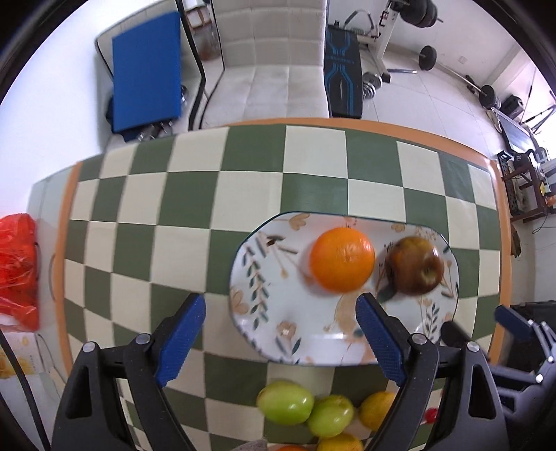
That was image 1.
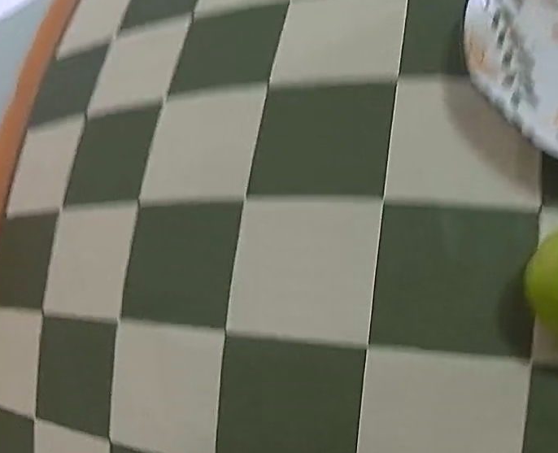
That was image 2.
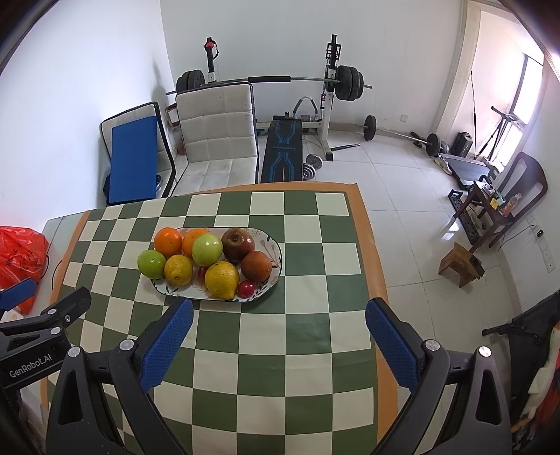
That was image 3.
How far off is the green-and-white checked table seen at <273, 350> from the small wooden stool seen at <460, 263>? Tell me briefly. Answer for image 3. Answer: ~54.2 inches
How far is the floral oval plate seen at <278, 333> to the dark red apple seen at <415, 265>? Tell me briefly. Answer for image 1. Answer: About 6.2 inches, straight-line.
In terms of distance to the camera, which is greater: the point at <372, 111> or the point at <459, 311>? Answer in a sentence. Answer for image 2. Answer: I think the point at <372, 111>.
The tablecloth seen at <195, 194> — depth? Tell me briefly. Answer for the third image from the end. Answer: 10.1 inches.
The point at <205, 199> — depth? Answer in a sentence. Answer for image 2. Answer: I'd say 12.1 inches.
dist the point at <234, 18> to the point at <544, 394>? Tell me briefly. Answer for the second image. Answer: Approximately 12.5 inches.
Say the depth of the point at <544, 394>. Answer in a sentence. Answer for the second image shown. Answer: It's roughly 7.9 inches from the lens.
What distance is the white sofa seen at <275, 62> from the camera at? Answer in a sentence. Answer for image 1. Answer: That's 25.7 inches.
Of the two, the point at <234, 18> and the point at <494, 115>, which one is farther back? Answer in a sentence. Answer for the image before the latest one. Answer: The point at <234, 18> is more distant.
